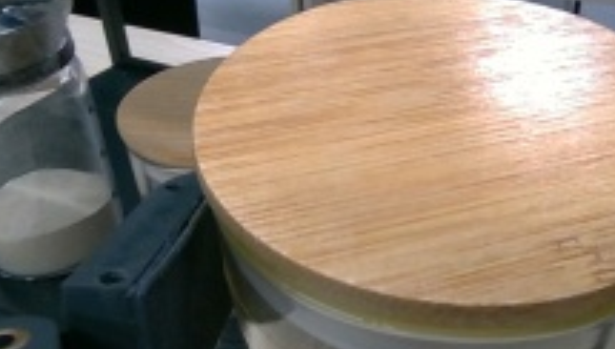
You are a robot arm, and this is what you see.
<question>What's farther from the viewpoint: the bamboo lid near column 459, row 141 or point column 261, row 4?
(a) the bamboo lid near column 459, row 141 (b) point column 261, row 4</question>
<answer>(b) point column 261, row 4</answer>
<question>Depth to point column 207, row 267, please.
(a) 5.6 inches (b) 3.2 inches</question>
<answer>(b) 3.2 inches</answer>
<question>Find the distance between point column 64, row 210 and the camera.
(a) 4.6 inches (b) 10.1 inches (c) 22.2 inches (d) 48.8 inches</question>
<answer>(b) 10.1 inches</answer>
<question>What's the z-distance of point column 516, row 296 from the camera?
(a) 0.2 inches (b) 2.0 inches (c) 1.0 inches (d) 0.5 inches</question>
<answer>(b) 2.0 inches</answer>
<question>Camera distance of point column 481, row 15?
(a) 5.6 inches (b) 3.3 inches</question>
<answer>(b) 3.3 inches</answer>
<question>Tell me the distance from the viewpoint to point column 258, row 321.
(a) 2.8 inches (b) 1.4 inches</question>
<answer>(a) 2.8 inches</answer>
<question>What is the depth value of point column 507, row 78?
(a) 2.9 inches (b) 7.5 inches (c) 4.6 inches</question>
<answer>(a) 2.9 inches</answer>
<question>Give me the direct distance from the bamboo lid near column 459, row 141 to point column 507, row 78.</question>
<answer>0.5 inches.</answer>
